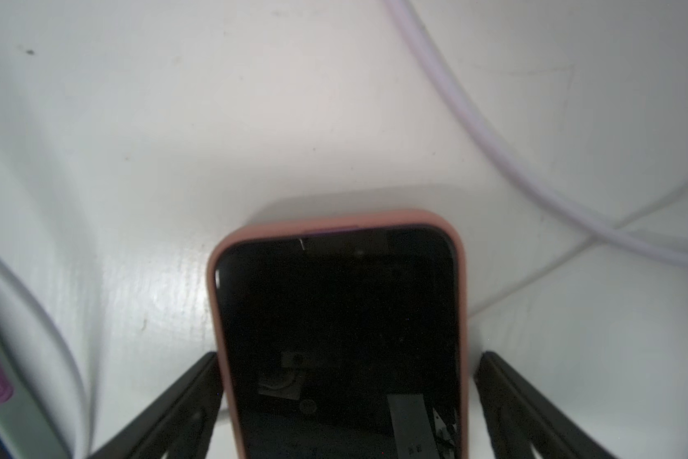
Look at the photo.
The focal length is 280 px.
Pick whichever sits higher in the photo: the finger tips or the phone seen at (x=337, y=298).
The phone seen at (x=337, y=298)
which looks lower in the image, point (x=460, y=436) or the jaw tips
Point (x=460, y=436)
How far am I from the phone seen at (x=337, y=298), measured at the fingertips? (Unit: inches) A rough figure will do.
Roughly 1 in
